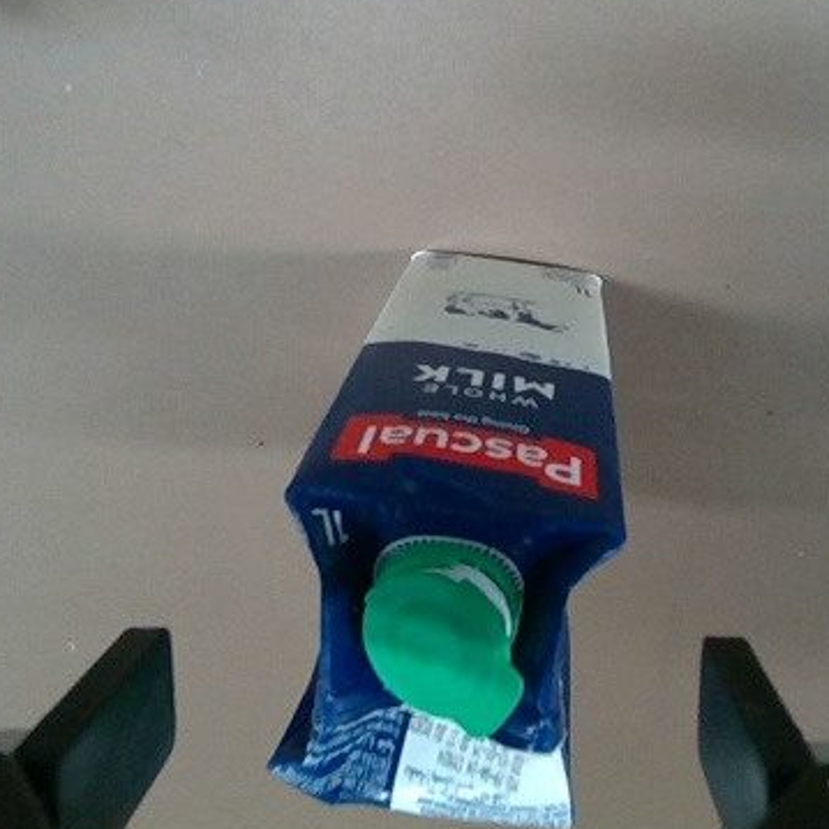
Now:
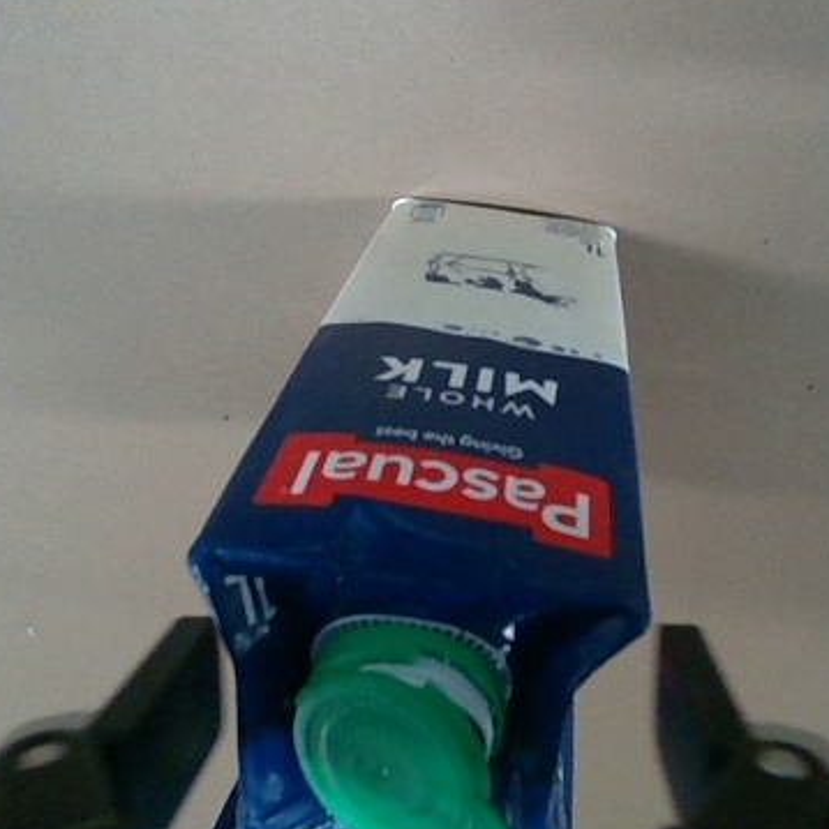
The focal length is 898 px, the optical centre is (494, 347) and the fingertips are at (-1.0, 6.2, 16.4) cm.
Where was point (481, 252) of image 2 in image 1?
[489, 292]
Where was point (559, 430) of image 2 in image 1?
[557, 416]
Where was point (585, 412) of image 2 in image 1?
[576, 404]
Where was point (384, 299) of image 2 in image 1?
[413, 325]
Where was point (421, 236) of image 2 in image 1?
[439, 279]
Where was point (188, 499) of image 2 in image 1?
[224, 519]
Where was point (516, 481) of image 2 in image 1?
[525, 447]
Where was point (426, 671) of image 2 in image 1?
[462, 573]
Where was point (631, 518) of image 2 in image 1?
[612, 474]
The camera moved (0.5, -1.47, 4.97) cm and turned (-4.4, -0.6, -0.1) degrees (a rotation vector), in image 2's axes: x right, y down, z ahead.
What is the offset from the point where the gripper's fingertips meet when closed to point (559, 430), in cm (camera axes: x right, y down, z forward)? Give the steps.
Same point in image 1: (557, 416)
Lens distortion: small
Corrected for the turn = (557, 416) rotated by (4.4, 0.6, 0.1) degrees = (566, 347)
Shift in y = 347 - 430 = -83 px
Pixels from centre = 347 - 347 = 0 px
Depth = (focal length · move down - pixels from centre · move ahead) / shift = (898 · (-1.47) - 0 · 4.97) / (-83) = (-1320.06 - 0) / (-83) = -1320.06 / (-83) = 15.9 cm
Right of the camera = (x - centre x) · depth / focal length = (559 - 494) · 15.9 / 898 = 1.2 cm
Down from the camera = (y - centre y) · depth / focal length = (430 - 347) · 15.9 / 898 = 1.5 cm
Offset = (right, down, depth) - fingertips = (1.2, 1.5, 15.9) - (-1.0, 6.2, 16.4) = (2.2, -4.7, -0.5) cm
Would the fingertips close on that exact spot? no
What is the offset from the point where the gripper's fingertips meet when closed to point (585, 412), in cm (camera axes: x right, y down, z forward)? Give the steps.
Same point in image 1: (576, 404)
Lens distortion: small
Corrected for the turn = (576, 404) rotated by (4.4, 0.6, 0.1) degrees = (585, 335)
Shift in y = 335 - 412 = -77 px
Pixels from centre = 335 - 347 = -12 px
Depth = (focal length · move down - pixels from centre · move ahead) / shift = (898 · (-1.47) - (-12) · 4.97) / (-77) = (-1320.06 - (-59.64)) / (-77) = -1260.42 / (-77) = 16.4 cm
Right of the camera = (x - centre x) · depth / focal length = (585 - 494) · 16.4 / 898 = 1.7 cm
Down from the camera = (y - centre y) · depth / focal length = (412 - 347) · 16.4 / 898 = 1.2 cm
Offset = (right, down, depth) - fingertips = (1.7, 1.2, 16.4) - (-1.0, 6.2, 16.4) = (2.7, -5.0, 0.0) cm
Would the fingertips close on that exact spot? no
